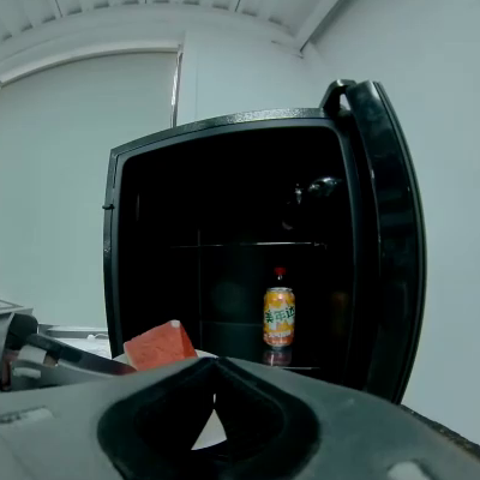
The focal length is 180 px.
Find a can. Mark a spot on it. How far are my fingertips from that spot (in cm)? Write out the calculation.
Where the fingertips would meet: pixel (203, 349), depth ≈ 10.7 cm
Can: pixel (279, 298), depth ≈ 33.1 cm
Forward = object depth − fingertip depth = 33.1 − 10.7 = 22.4 cm
Right of the fingertips ≈ 13.0 cm
Down from the fingertips ≈ 1.1 cm
Straight-line distance = √(forward² + right² + down²) = √(22.4² + 13.0² + 1.1²) = 25.9 cm
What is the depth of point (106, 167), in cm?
87.9
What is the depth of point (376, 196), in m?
0.134
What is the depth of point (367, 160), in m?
0.134
